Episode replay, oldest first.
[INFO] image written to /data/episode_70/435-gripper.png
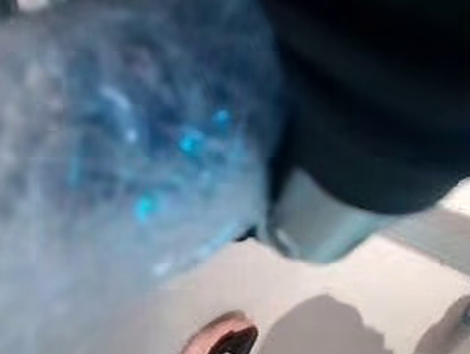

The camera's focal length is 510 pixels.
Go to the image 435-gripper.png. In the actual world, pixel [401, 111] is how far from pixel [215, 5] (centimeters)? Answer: 3.6 cm
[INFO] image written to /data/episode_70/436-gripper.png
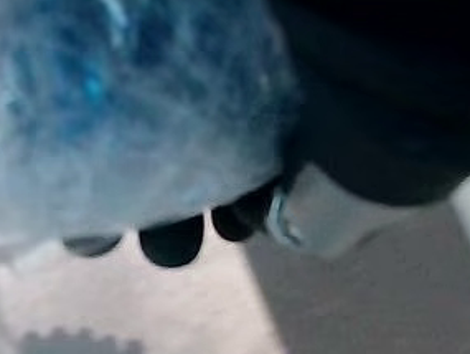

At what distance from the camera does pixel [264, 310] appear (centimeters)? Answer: 53.0 cm
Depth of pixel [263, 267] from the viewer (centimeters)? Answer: 55.0 cm
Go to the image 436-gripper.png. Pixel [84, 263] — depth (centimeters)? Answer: 45.5 cm
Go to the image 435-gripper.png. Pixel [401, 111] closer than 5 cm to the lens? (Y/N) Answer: N
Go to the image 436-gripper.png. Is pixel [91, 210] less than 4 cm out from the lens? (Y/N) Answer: N
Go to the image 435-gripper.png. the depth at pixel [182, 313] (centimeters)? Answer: 85.1 cm
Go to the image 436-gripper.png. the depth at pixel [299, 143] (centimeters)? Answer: 9.3 cm
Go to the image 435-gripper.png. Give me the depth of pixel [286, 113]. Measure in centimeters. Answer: 9.3 cm
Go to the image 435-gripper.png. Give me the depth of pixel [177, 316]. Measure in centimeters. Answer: 84.6 cm
